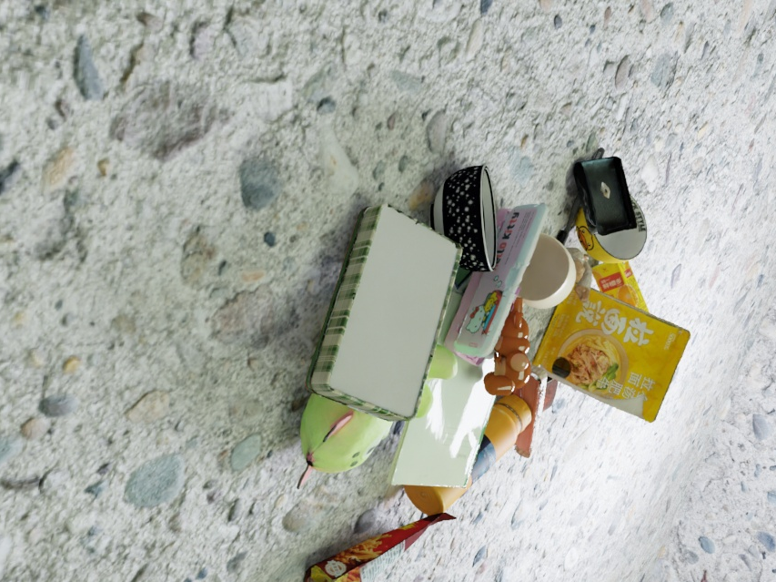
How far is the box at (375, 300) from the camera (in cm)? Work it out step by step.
Edge pixels: (416, 221), (357, 410)
Actual span parallel to the image plane ≈ 20.2 cm
Span in the image = √((416 − 357)² + (410 − 221)²) = 198 px
Focal length ≈ 830 px
Depth = focal length × actual span ÷ span in the image = 830 × 20.2 ÷ 198 = 84.7 cm
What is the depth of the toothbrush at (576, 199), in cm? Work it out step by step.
Edge pixels: (599, 147), (560, 242)
Actual span parallel to the image plane ≈ 15.6 cm
Span in the image = √((599 − 560)² + (242 − 147)²) = 103 px
Depth = focal length × actual span ÷ span in the image = 830 × 15.6 ÷ 103 = 125.7 cm
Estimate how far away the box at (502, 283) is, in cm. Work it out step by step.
Edge pixels: (529, 204), (463, 358)
Actual span parallel to the image plane ≈ 20.8 cm
Span in the image = √((529 − 463)² + (358 − 204)²) = 168 px
Depth = focal length × actual span ÷ span in the image = 830 × 20.8 ÷ 168 = 102.8 cm
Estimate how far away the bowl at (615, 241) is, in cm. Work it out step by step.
Edge pixels: (576, 230), (647, 230)
Actual span parallel to the image plane ≈ 11.1 cm
Span in the image = 647 − 576 = 71 px
Depth = focal length × actual span ÷ span in the image = 830 × 11.1 ÷ 71 = 129.8 cm
